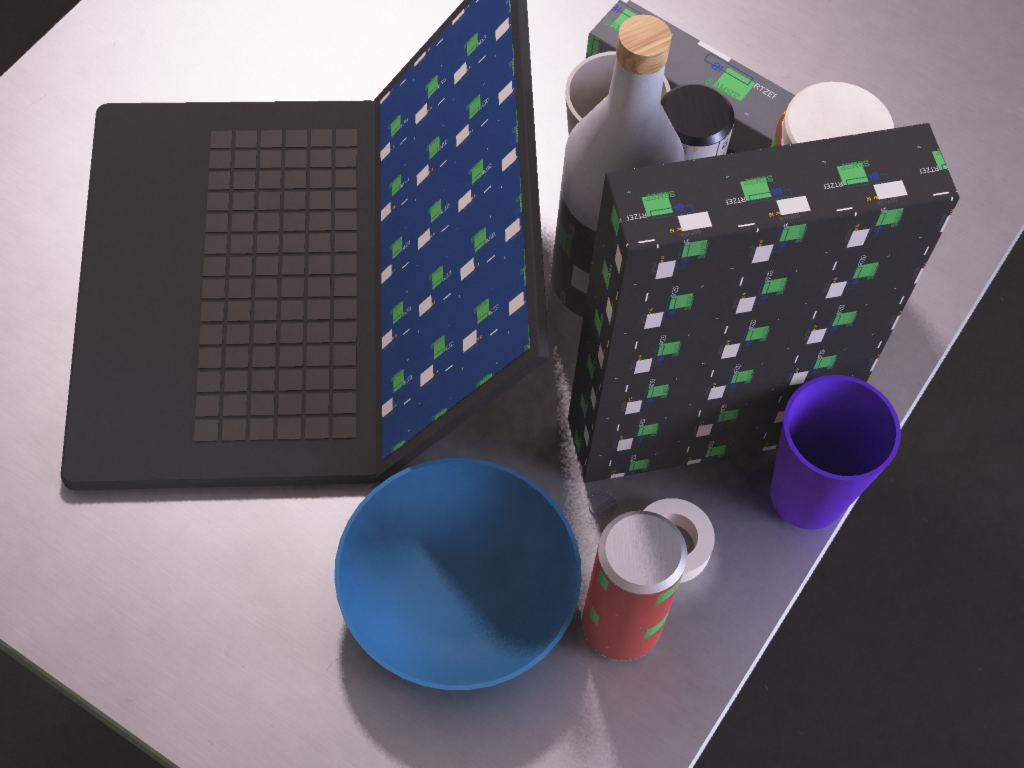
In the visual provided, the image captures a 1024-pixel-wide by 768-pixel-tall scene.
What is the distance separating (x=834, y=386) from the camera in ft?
3.38

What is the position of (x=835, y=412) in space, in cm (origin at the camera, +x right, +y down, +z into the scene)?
(21.5, 1.9, 105.4)

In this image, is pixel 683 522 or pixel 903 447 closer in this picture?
pixel 683 522

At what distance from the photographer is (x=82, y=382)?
110.7cm

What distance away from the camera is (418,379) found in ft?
3.48

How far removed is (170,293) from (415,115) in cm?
22.0

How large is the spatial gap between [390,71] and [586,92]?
178mm

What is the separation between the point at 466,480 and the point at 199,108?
38.1 centimetres

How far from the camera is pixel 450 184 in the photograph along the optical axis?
42.77 inches

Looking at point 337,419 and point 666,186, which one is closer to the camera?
point 666,186

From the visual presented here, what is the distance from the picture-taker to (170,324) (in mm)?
1132

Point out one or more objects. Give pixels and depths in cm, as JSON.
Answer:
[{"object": "cup", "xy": [834, 443], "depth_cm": 108.2}, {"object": "bowl", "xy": [457, 574], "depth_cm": 106.0}]

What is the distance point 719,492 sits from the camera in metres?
1.10

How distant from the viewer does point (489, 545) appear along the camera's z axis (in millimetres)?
1070

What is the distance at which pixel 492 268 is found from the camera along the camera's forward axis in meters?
1.01

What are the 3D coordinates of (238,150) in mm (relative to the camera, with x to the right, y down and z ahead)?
(-208, -178, 1204)

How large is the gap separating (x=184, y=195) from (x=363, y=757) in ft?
1.46

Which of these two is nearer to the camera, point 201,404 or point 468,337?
point 468,337
